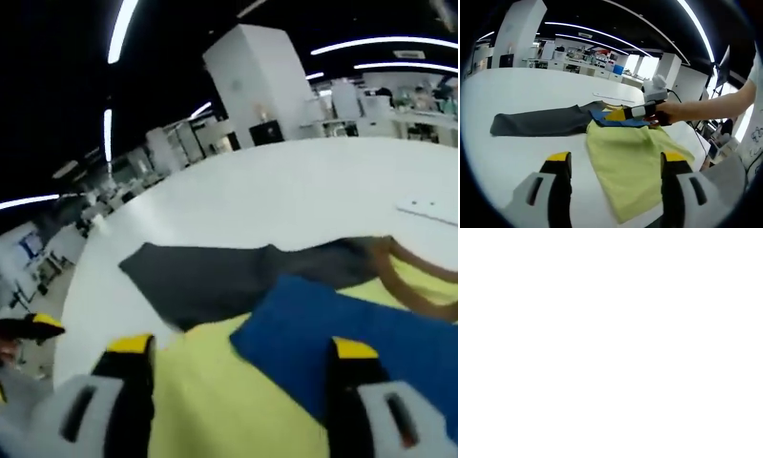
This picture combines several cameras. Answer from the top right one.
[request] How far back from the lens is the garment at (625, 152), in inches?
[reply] Approximately 9.8 in.
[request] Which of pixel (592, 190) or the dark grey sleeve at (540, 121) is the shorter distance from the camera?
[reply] Pixel (592, 190).
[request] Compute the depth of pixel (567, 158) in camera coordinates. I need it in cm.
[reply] Approximately 8.8 cm.
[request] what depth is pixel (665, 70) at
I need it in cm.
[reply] Approximately 389.3 cm.
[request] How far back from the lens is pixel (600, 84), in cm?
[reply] Approximately 86.5 cm.
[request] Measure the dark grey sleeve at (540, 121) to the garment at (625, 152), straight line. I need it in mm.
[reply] Approximately 256 mm.
